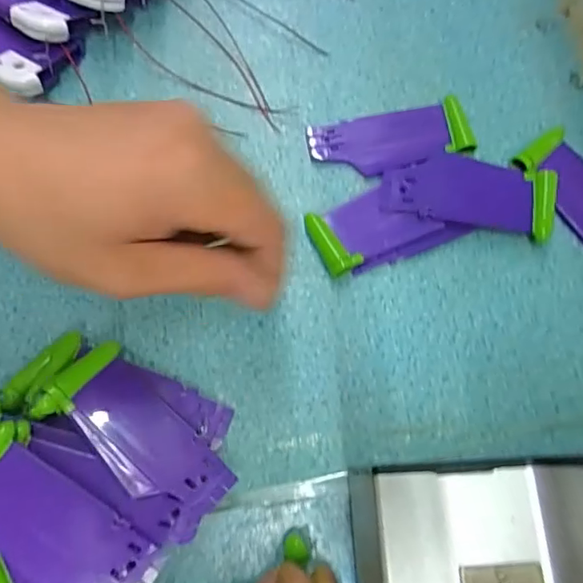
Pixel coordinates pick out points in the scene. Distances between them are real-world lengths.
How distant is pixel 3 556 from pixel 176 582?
71mm

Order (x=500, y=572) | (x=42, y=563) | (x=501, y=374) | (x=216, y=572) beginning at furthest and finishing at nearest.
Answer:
(x=501, y=374) > (x=216, y=572) > (x=42, y=563) > (x=500, y=572)

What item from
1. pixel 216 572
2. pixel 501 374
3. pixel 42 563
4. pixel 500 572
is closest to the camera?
pixel 500 572

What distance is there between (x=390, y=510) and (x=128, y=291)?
0.383ft

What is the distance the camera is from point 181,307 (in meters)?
0.27

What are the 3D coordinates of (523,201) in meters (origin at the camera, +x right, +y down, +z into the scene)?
(0.122, -0.048, 0.280)

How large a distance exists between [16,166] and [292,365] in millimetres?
150

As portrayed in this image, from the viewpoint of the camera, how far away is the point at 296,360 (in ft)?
0.87

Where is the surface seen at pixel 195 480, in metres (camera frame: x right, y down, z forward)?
(-0.041, 0.081, 0.226)

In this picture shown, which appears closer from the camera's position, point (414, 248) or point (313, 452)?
point (313, 452)

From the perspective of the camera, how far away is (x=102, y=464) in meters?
0.23

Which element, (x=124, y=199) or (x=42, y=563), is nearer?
(x=124, y=199)

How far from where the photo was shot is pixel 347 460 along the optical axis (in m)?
0.25

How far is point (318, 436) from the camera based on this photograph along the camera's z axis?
9.97 inches

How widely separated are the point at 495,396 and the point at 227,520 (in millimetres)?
140

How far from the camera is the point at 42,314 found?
269 mm

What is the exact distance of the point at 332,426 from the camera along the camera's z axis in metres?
0.25

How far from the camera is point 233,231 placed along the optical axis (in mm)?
188

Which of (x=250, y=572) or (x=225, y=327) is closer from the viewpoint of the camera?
(x=250, y=572)

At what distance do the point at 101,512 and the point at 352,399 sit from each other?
12.2 cm

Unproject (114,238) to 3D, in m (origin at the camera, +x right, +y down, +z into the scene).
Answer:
(-0.059, -0.018, 0.176)

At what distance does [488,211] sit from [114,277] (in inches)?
7.61

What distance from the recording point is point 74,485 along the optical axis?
0.22m
